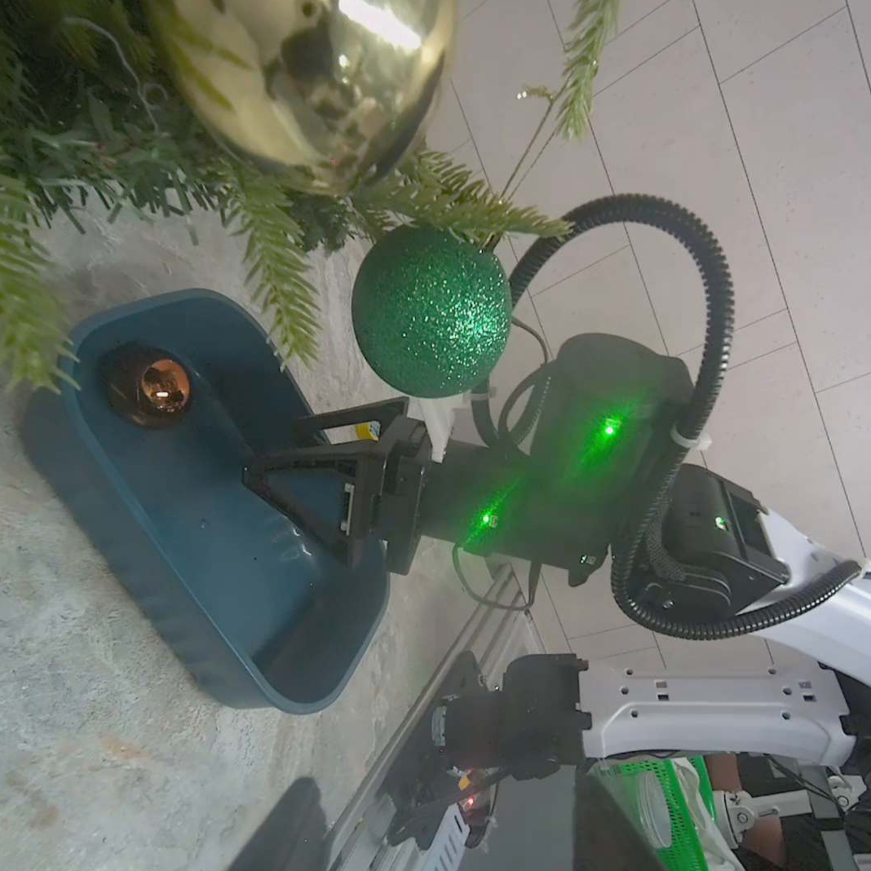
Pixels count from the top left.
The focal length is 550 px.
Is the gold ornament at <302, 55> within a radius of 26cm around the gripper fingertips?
yes
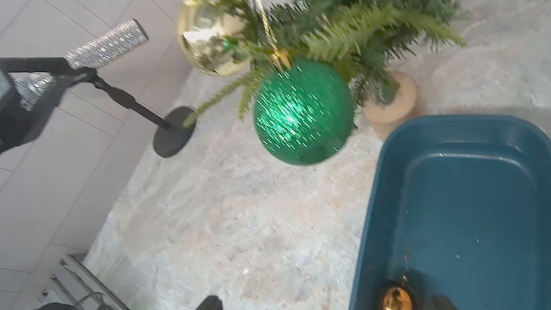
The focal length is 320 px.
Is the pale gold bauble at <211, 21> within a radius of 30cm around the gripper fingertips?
yes
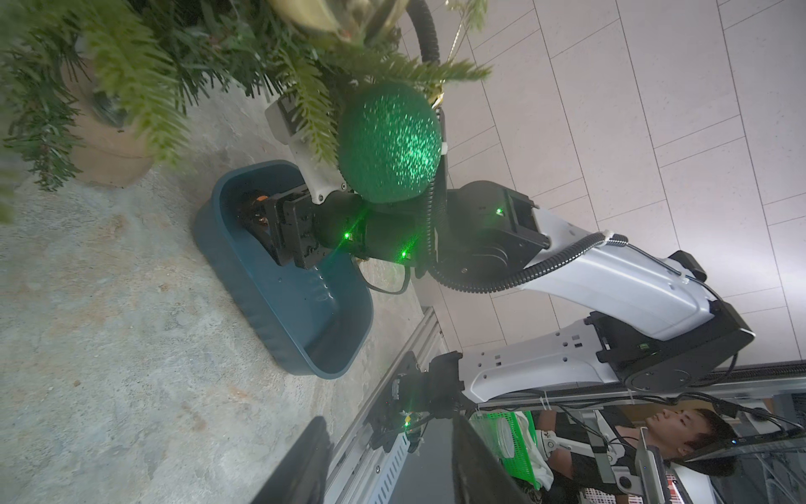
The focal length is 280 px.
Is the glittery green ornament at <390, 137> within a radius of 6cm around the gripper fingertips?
no
